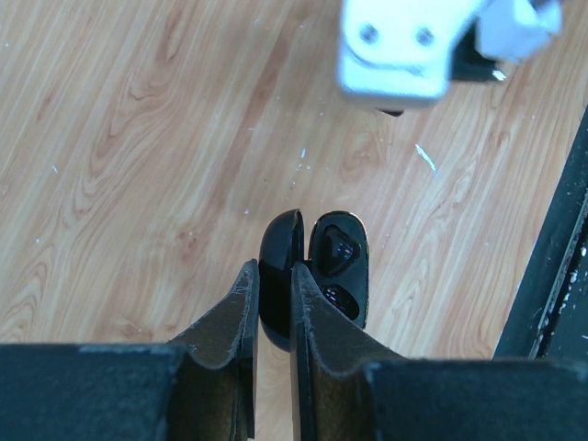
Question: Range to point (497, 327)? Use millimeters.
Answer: I'd say 335 mm.

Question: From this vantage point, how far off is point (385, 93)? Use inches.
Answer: Maybe 5.8 in.

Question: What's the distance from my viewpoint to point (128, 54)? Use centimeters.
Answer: About 35.3 cm.

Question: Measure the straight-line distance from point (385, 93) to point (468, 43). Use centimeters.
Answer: The distance is about 3.1 cm.

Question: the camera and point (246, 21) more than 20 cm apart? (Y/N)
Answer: Y

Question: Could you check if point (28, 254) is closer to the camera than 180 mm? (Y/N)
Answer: N

